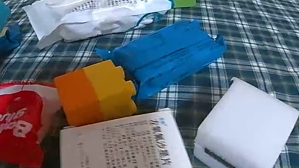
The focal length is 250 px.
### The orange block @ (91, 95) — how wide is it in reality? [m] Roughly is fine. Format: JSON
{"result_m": 0.04}

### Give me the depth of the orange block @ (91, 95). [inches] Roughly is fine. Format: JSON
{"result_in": 5}

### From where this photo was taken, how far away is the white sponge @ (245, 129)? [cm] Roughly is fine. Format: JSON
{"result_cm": 12}

